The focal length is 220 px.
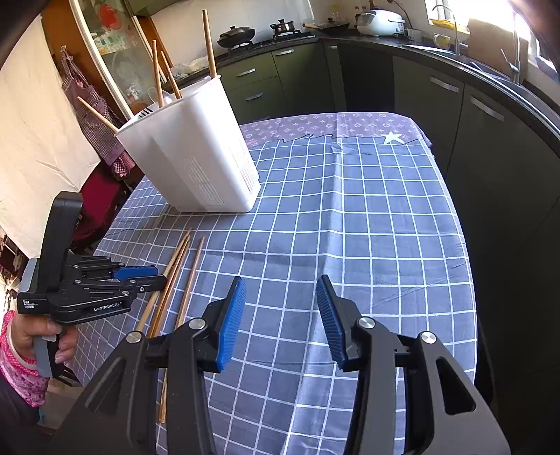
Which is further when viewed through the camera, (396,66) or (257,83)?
(257,83)

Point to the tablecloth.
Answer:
(350, 217)

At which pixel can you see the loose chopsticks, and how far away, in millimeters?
(175, 269), 240 millimeters

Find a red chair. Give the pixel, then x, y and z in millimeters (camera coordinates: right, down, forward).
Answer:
(102, 196), at (-1142, -224, 1040)

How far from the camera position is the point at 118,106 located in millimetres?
793

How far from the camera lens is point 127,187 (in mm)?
1362

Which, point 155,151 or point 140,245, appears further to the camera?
point 140,245

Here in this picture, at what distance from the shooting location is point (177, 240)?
273 millimetres

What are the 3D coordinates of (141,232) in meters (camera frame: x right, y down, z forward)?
(-0.230, 0.003, 0.312)

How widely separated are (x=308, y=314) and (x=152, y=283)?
170 mm

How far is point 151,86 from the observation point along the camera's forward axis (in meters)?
1.128

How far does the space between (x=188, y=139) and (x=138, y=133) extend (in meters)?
0.068

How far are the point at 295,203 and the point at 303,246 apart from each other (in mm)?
63

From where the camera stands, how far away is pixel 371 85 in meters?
0.879

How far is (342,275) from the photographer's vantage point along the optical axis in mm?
187

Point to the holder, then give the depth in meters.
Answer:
(196,154), 0.193 meters

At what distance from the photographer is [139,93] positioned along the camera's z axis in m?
0.988

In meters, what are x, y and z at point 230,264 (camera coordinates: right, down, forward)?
(-0.051, 0.036, 0.227)

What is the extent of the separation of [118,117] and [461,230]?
1480 millimetres

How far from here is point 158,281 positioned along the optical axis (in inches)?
8.52

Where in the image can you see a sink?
(489, 69)

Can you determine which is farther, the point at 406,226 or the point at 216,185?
the point at 216,185
